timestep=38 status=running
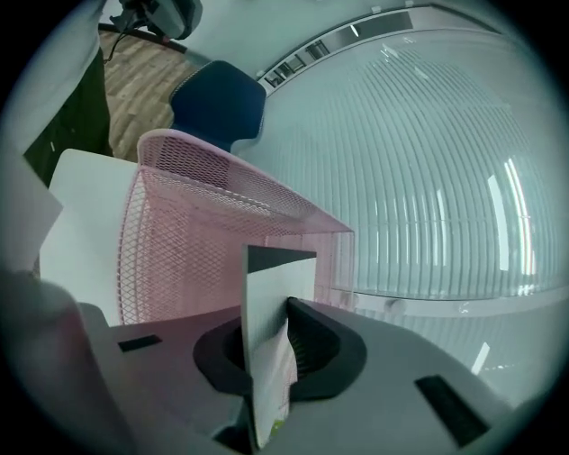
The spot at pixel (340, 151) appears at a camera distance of 34cm.
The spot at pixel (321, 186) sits 36cm from the camera.
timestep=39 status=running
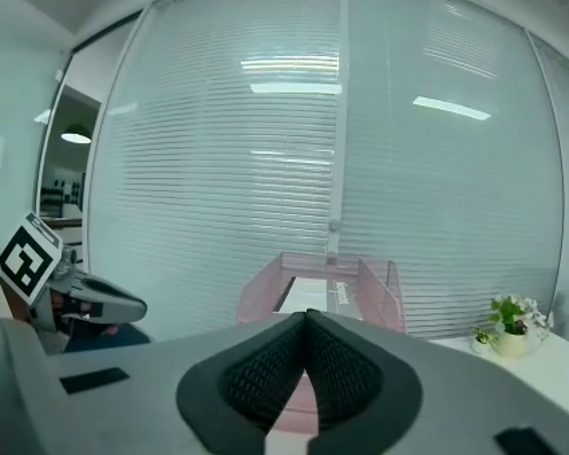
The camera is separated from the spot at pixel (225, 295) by 66cm.
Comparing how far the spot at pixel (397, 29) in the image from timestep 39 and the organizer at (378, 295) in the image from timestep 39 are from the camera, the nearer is the organizer at (378, 295) in the image from timestep 39.
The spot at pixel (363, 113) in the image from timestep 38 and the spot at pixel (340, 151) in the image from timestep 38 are 15cm apart.
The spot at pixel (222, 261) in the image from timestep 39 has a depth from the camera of 65cm.
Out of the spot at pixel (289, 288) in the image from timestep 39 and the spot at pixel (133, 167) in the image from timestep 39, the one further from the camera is the spot at pixel (133, 167) in the image from timestep 39.
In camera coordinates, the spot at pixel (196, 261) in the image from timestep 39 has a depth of 67cm.
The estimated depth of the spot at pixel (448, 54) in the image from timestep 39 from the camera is 45cm.
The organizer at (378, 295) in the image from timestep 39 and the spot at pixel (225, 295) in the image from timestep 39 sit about 49cm from each other.
